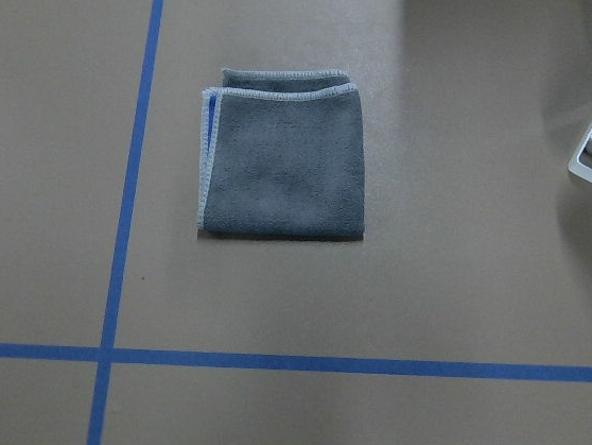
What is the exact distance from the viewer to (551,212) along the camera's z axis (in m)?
0.369

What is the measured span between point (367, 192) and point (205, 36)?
19.7 cm

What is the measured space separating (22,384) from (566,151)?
441 mm

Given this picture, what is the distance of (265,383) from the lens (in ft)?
1.121

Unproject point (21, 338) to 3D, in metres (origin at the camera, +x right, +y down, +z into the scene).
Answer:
(-0.203, 0.086, 0.356)

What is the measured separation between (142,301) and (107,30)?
0.243m

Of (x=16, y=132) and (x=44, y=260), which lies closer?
(x=44, y=260)

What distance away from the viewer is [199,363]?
34.7 centimetres

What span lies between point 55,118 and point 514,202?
0.373 metres

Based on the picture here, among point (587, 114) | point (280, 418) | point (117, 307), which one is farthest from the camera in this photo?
point (587, 114)

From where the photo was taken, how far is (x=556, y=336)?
0.344 m

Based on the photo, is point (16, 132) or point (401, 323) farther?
point (16, 132)

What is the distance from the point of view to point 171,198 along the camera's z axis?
1.257 ft

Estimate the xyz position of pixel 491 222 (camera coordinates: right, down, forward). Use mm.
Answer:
(146, 0, 369)

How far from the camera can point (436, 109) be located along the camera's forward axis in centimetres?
39.7

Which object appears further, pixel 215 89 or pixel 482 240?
pixel 215 89

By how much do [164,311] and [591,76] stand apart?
0.382 meters

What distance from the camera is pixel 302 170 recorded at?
0.375 metres

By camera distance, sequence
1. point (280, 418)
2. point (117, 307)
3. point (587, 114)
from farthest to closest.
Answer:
1. point (587, 114)
2. point (117, 307)
3. point (280, 418)

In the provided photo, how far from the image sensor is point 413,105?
398 millimetres

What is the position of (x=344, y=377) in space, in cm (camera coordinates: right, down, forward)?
(3.4, 10.8, 34.1)

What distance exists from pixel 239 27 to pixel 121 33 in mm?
103

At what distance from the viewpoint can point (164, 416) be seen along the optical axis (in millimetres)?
338
